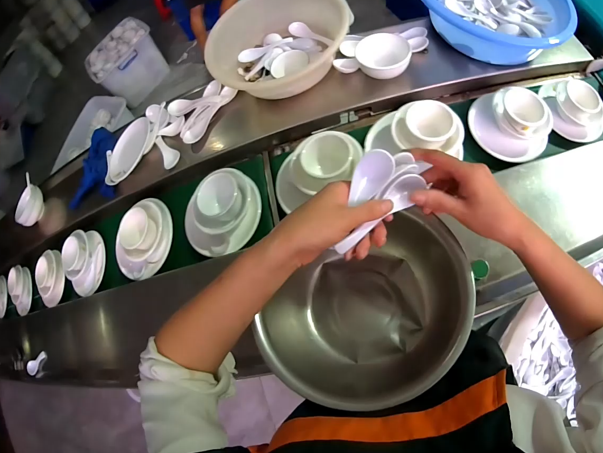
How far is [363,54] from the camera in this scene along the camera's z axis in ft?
1.712

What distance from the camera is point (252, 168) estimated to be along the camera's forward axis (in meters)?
0.597

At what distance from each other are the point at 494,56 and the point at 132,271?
81.6 centimetres

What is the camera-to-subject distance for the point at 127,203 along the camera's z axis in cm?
66.3

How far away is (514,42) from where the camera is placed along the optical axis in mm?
429

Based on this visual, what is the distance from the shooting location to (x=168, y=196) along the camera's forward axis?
2.144 feet

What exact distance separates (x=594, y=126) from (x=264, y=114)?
25.50 inches

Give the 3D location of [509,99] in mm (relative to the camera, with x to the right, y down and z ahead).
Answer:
(334, -211, 426)

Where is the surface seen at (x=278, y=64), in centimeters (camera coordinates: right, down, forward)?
(-5.3, -28.8, 53.9)

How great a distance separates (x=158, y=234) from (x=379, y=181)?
43.1 cm

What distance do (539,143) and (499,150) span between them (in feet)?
0.273

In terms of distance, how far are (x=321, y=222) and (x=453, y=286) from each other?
170 millimetres

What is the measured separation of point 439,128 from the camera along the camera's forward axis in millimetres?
494

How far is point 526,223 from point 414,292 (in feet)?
0.626

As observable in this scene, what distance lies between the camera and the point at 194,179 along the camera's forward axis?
2.061 ft

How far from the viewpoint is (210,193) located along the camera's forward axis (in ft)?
1.794

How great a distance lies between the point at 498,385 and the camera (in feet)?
0.728

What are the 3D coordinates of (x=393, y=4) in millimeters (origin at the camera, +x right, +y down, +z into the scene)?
(509, -1410, 1654)
